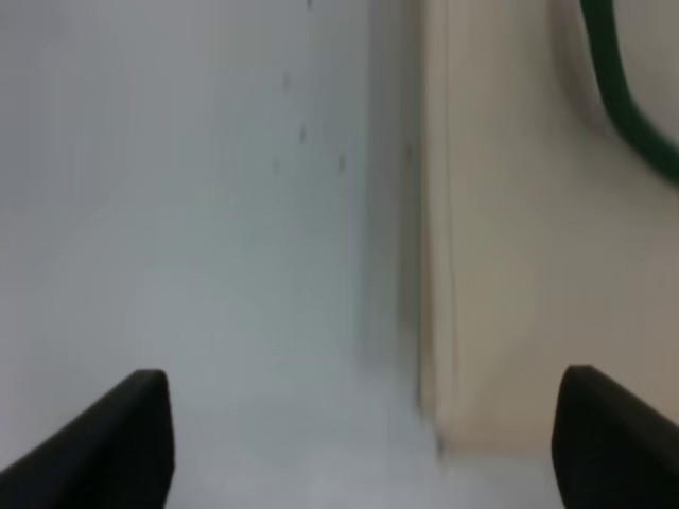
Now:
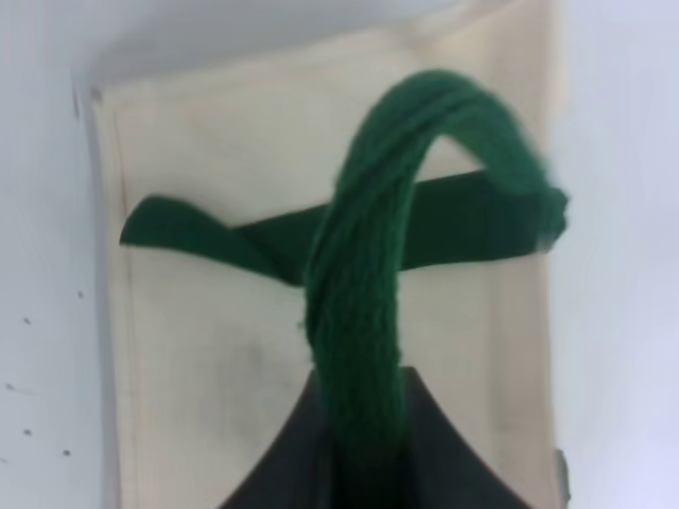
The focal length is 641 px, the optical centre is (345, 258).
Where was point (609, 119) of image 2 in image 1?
out of view
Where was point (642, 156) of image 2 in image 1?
out of view
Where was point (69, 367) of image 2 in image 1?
[332, 55]
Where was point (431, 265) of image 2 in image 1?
out of view
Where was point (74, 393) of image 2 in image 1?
[337, 86]
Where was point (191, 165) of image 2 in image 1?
out of view
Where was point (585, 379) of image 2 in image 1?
out of view
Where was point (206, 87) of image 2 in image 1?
out of view
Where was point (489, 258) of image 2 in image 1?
out of view
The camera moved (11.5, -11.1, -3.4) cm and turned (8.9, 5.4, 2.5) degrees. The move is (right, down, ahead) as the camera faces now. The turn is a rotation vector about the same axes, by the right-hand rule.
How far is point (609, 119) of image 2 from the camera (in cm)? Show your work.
Match in image 1: out of view, so can't triangulate
Depth by eye: about 37.7 cm
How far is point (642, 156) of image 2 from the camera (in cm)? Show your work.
Match in image 1: out of view, so can't triangulate
Depth by eye: about 37.9 cm
